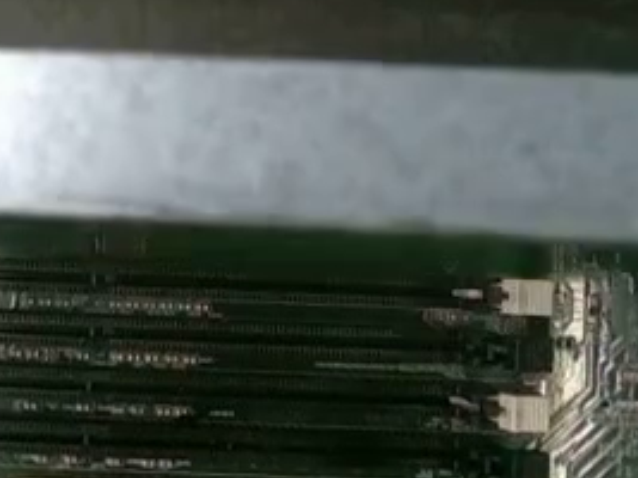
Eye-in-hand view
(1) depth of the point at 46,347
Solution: About 18.0 centimetres from the camera.
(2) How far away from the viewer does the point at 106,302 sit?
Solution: I'd say 18.1 centimetres.
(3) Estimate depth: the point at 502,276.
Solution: 18.4 centimetres or so.
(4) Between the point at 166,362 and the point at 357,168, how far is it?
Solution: The distance is about 15.0 centimetres.
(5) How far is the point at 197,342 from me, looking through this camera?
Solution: Somewhere near 18.3 centimetres.
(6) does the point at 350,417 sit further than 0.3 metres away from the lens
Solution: No.
